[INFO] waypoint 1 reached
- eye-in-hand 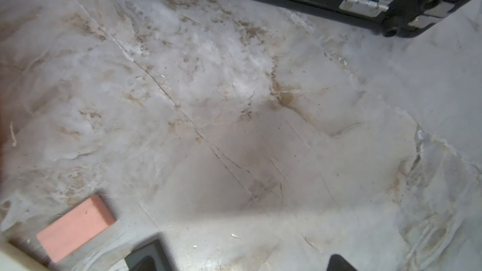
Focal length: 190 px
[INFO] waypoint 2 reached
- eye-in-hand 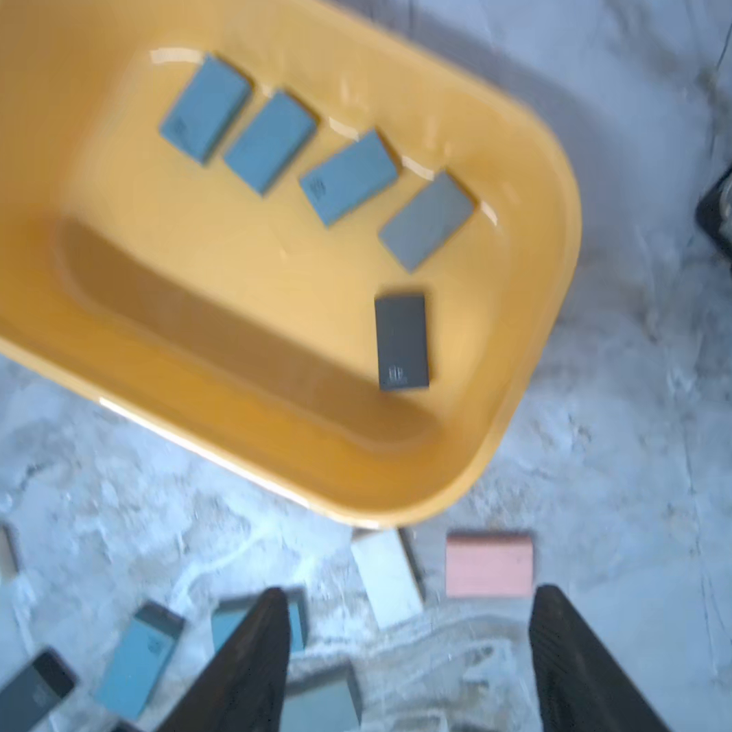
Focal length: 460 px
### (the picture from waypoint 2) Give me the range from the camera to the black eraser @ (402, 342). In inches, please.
9.0

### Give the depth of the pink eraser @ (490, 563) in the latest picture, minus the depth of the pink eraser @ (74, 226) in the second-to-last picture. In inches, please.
3.8

